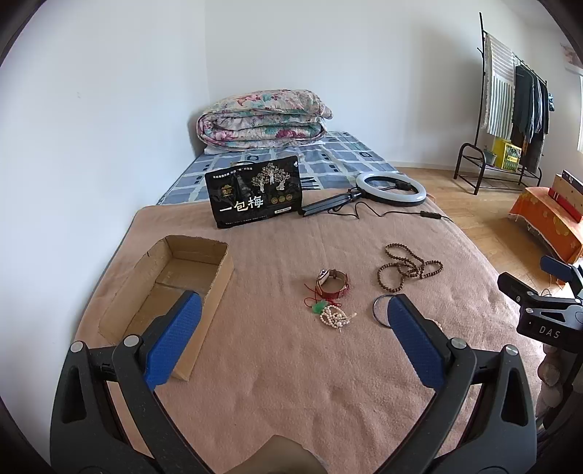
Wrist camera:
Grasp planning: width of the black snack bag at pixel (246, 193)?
about 0.146 m
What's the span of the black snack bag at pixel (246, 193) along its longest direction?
about 0.230 m
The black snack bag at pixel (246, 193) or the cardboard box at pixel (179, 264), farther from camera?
the black snack bag
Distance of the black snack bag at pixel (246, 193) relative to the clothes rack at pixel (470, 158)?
about 2.016 m
